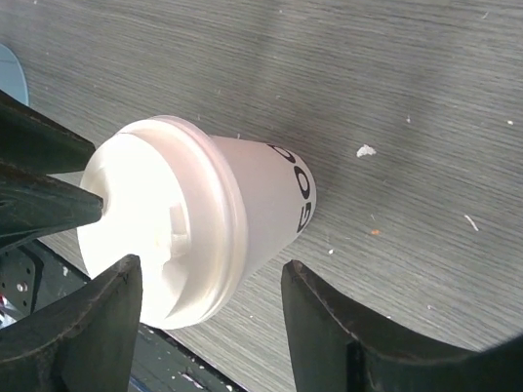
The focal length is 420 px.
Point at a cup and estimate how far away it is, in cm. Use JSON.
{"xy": [208, 196], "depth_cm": 15.6}
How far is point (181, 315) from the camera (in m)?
0.173
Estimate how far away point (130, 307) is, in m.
0.129
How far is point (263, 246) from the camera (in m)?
0.191
